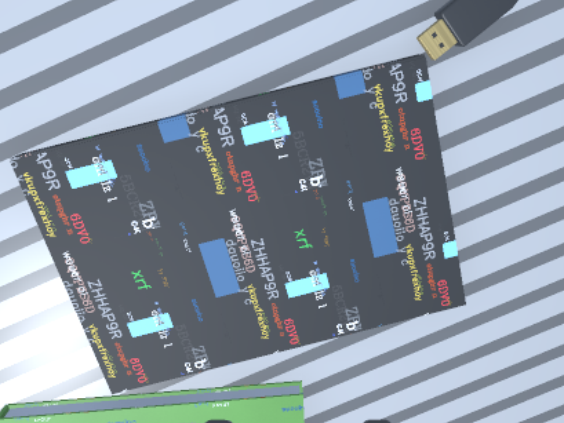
Which is further off, the book near (251, 223) or the surface at (441, 371)?
The surface at (441, 371).
Given 0.1 metres, is the USB stick near (470, 11) nearer the camera than that? (Y/N)
N.
Report the depth value at the surface at (534, 152). Measure in m.
About 0.212 metres.
How far off is the surface at (24, 219) from whoever took this picture? Measure in m.
About 0.219 metres.
From the viewpoint of this shot, is the surface at (135, 19) under 0.4 metres away? (Y/N)
Y.
depth of the surface at (301, 201)
Measure in m.
About 0.208 metres.
How far would I have to move to get from the book near (251, 223) to the surface at (24, 219) in a straight line? Measure in m.
About 0.102 metres.
Find the real distance, not the image one, between the USB stick near (470, 11) and the surface at (135, 19). Measure in m.
About 0.136 metres.
